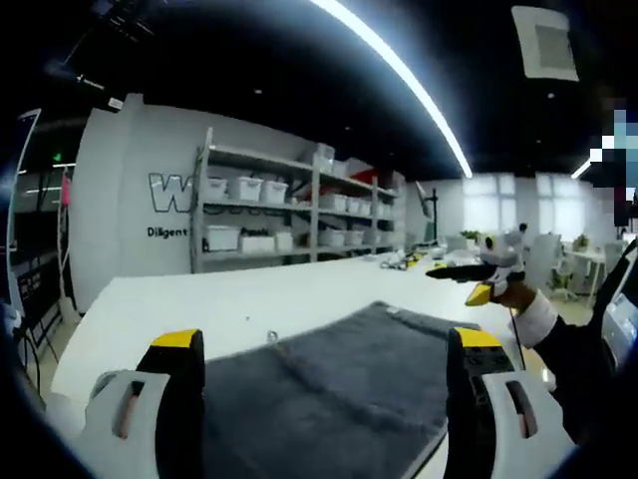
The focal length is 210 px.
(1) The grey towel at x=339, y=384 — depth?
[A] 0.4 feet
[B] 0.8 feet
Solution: [B]
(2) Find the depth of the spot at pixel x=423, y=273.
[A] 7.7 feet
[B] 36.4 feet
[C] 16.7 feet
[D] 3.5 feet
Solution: [D]
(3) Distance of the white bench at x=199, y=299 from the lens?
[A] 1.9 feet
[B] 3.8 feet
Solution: [A]
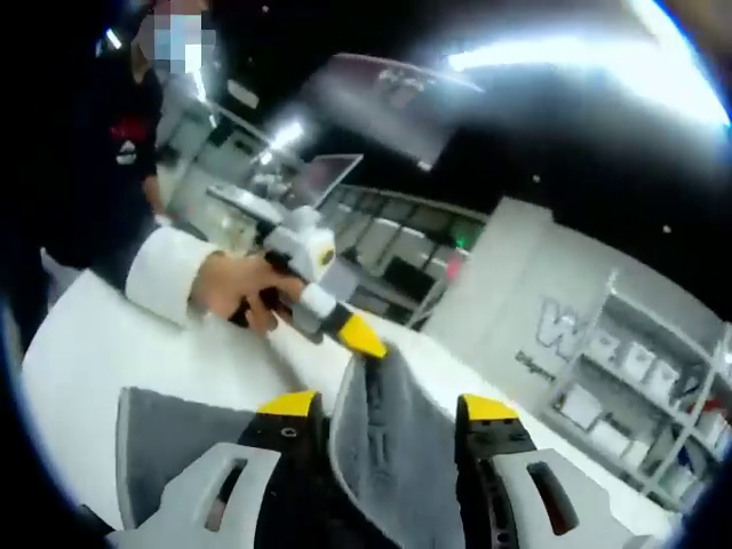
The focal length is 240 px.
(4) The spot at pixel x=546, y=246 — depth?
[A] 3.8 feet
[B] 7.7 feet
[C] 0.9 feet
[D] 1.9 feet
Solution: [B]
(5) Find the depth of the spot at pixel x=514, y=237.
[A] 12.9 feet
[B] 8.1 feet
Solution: [B]
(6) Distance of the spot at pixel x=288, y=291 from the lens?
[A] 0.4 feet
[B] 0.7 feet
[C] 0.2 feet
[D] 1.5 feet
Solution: [B]
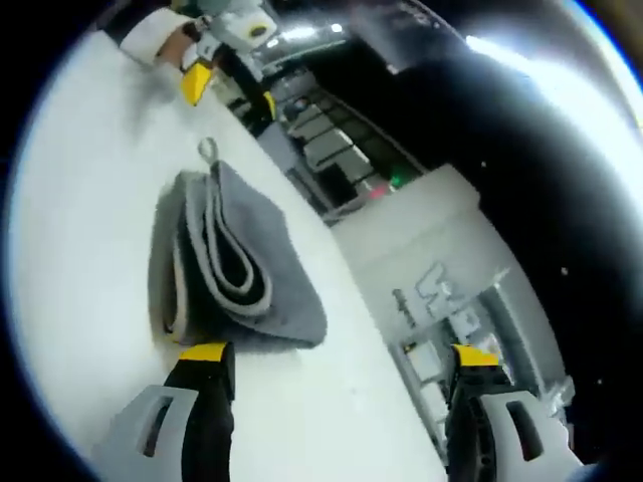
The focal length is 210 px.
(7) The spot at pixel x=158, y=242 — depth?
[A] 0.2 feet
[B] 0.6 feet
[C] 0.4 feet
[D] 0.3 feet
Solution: [C]
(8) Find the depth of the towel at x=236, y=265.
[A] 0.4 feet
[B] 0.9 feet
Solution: [A]
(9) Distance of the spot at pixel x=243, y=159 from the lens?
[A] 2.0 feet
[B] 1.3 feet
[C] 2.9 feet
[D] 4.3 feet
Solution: [B]
